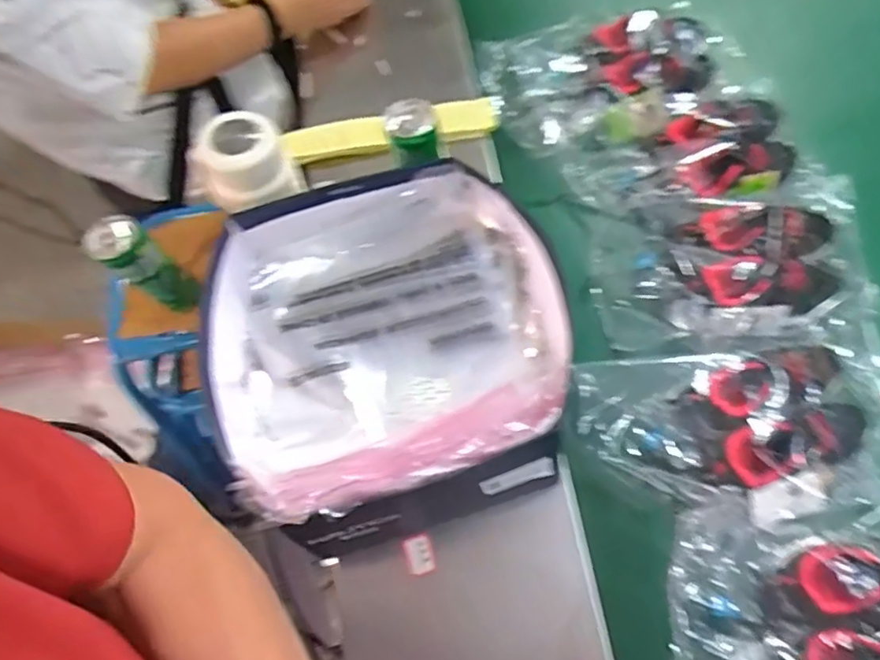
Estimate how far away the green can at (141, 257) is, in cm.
76.5
